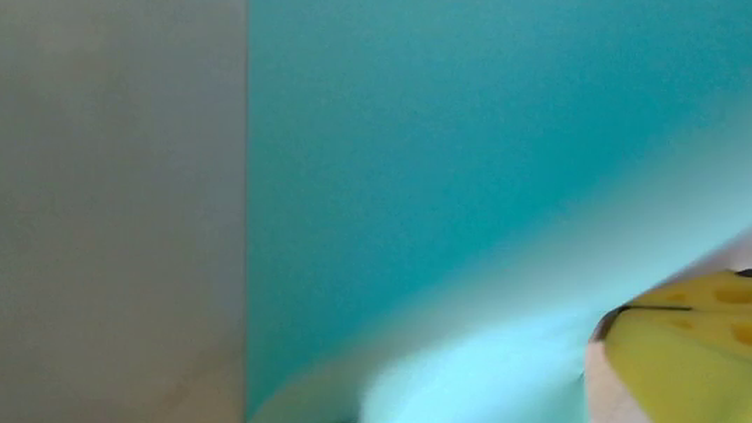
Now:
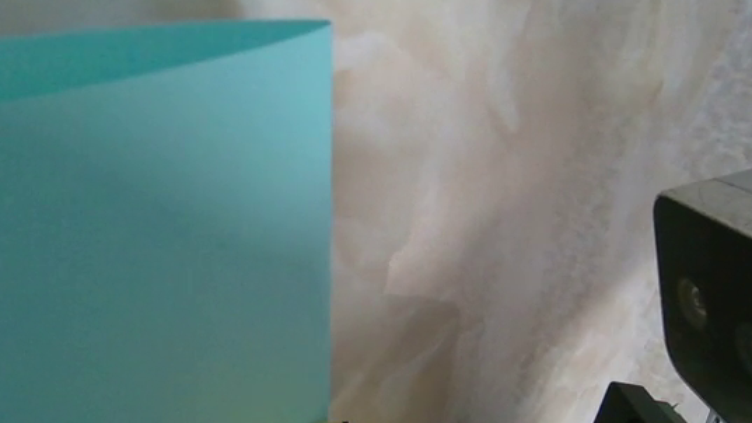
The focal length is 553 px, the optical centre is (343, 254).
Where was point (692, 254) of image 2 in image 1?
out of view
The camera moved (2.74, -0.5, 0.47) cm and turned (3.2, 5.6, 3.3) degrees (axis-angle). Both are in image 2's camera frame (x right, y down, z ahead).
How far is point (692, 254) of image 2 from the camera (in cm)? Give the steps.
In image 1: out of view, so can't triangulate
Estimated depth ≈ 9.8 cm
